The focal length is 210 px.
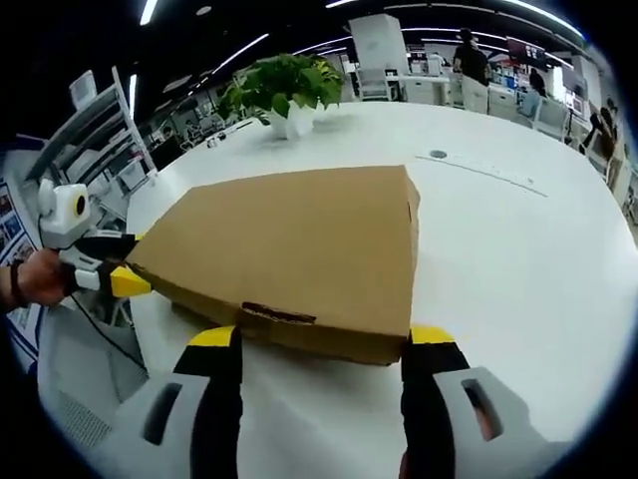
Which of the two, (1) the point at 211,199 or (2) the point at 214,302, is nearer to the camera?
(2) the point at 214,302

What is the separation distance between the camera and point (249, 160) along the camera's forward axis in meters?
0.583

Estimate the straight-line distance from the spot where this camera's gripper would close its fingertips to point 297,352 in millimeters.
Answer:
72

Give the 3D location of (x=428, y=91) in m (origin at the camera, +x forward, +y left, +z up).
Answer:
(2.039, -1.441, 1.927)

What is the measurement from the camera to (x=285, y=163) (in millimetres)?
483

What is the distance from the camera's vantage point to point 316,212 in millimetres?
147

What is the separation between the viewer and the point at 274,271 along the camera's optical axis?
0.387ft

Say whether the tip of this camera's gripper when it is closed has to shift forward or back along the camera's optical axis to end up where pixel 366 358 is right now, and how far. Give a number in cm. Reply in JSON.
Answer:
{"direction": "back", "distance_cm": 3.1}

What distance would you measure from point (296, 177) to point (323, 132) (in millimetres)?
495

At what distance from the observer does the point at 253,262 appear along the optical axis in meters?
0.127

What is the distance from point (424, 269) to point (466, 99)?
266.1cm

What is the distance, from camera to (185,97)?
419.7 cm

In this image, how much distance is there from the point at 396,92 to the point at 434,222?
3272mm

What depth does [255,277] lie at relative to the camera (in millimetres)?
118

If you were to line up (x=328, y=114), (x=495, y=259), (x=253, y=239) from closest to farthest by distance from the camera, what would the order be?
(x=253, y=239) → (x=495, y=259) → (x=328, y=114)

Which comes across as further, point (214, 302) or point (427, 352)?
point (214, 302)

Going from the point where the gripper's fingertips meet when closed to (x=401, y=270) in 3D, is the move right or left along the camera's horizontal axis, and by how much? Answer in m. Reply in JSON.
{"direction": "right", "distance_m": 0.028}

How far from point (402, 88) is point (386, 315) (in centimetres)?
334.3

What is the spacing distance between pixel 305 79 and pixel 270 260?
21.91 inches

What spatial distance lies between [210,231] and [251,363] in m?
0.130

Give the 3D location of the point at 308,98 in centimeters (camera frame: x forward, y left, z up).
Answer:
(50.3, 3.3, 38.9)

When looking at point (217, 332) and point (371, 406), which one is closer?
point (217, 332)

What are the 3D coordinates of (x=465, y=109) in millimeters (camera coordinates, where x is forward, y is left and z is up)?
(1703, -1713, 1496)

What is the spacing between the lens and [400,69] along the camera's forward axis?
3.518 metres

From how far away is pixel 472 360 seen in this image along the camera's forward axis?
0.119 m

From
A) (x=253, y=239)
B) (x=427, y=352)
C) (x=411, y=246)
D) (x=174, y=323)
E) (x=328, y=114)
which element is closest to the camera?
(x=427, y=352)

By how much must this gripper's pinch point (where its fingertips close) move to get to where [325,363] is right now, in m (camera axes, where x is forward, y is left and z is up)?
(0.028, 0.007, -0.054)
